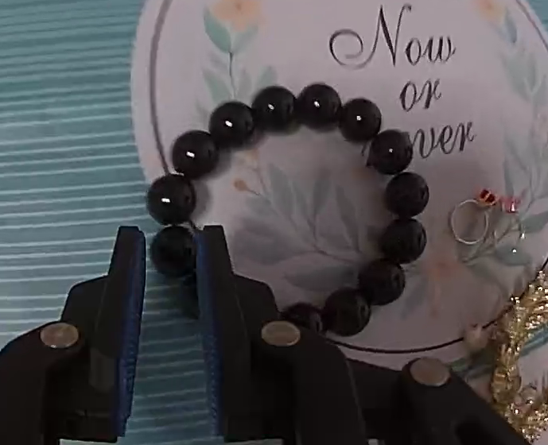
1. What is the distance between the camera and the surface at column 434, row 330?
17 cm
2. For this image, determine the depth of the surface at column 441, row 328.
17 cm
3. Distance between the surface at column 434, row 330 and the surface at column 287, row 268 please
6 cm
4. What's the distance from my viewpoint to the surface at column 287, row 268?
16 cm
